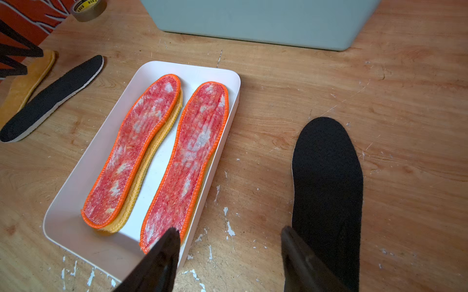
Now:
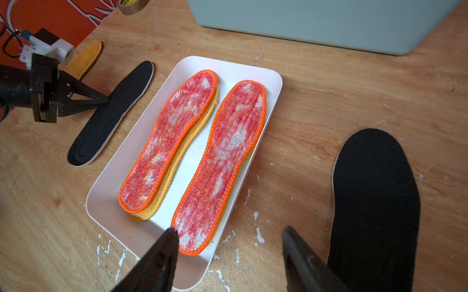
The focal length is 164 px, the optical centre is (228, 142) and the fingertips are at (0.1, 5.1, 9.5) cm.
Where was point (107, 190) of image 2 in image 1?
[69, 207]
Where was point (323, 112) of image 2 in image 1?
[281, 106]
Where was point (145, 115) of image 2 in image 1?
[106, 125]
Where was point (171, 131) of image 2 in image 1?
[136, 138]
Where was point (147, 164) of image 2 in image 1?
[112, 175]
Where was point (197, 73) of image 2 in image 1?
[160, 78]
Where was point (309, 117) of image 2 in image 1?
[269, 112]
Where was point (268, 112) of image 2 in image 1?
[230, 110]
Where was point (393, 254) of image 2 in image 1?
[344, 224]
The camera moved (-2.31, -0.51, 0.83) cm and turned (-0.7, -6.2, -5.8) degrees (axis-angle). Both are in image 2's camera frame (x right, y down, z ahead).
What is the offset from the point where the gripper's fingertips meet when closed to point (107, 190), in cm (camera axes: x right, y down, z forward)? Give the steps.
Same point in image 1: (69, 207)
Lens distortion: small
Without the rotation = (69, 207) rotated by (0.7, 6.2, 5.8) degrees = (96, 185)
Parallax in x = 96 - 107 = -11 px
Pixels from centre = 96 - 228 = -132 px
Depth = (focal length * move right - pixels from centre * move ahead) / parallax = (164 * (-2.31) - (-132) * 0.83) / (-11) = (-378.84 - (-109.56)) / (-11) = -269.28 / (-11) = 24.5 cm
Right of the camera ≈ -18.1 cm
Down from the camera ≈ 6.7 cm
From the fingertips = (right, down, depth) - fingertips = (-18.1, 6.7, 24.5) - (0.1, 5.1, 9.5) = (-18.2, 1.6, 15.0) cm
Is that point where the fingertips would close? no
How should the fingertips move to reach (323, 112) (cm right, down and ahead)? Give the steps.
Same point in image 1: (281, 106)
Lens distortion: small
Without the rotation = (281, 106) rotated by (0.7, 6.2, 5.8) degrees = (305, 109)
Parallax in x = 305 - 323 = -18 px
Pixels from centre = 305 - 228 = 77 px
Depth = (focal length * move right - pixels from centre * move ahead) / parallax = (164 * (-2.31) - 77 * 0.83) / (-18) = (-378.84 - 63.91) / (-18) = -442.75 / (-18) = 24.6 cm
Right of the camera ≈ 14.3 cm
Down from the camera ≈ -4.1 cm
From the fingertips = (right, down, depth) - fingertips = (14.3, -4.1, 24.6) - (0.1, 5.1, 9.5) = (14.2, -9.2, 15.1) cm
Is that point where the fingertips would close? no
